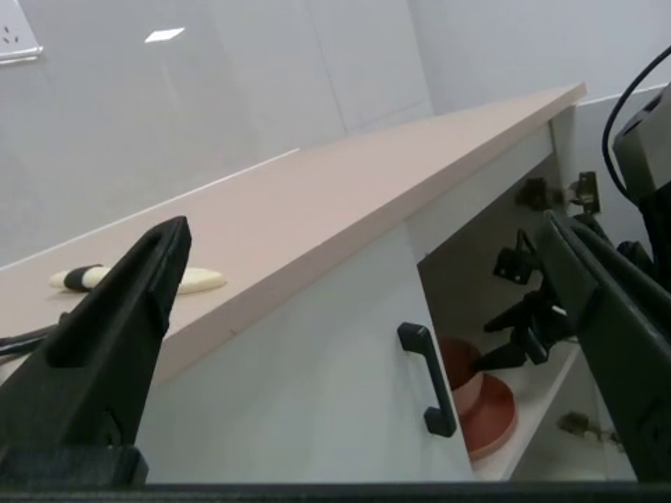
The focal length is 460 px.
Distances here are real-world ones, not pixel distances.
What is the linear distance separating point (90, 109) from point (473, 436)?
75.3 centimetres

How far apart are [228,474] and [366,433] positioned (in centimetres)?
10.9

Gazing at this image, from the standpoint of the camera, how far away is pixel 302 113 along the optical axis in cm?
106.4

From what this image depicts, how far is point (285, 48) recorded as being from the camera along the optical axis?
3.379 ft

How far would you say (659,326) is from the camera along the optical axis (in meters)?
0.087

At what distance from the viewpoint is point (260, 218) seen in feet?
1.292

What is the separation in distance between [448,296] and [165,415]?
68.7 cm

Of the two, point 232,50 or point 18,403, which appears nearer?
point 18,403

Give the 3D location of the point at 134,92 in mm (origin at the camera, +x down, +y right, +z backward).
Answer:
(-274, -346, -797)

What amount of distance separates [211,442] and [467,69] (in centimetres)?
129.3

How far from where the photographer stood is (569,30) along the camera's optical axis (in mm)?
1105

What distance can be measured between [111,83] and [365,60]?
668 millimetres

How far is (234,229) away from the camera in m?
0.386

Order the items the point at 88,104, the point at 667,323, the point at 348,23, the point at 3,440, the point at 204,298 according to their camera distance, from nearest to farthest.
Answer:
the point at 3,440, the point at 667,323, the point at 204,298, the point at 88,104, the point at 348,23

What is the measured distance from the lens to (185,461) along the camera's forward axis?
0.196 m

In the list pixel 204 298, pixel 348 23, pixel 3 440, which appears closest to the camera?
pixel 3 440

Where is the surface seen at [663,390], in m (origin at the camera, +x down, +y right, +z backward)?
(0.024, 0.057, -0.079)

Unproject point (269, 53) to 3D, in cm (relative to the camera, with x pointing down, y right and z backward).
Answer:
(-42.5, -14.2, -99.6)

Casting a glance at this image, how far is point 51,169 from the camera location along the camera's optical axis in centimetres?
70.9

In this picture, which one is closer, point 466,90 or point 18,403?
point 18,403

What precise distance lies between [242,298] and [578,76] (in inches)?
46.85

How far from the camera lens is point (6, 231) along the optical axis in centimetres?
66.9

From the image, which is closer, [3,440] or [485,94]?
[3,440]
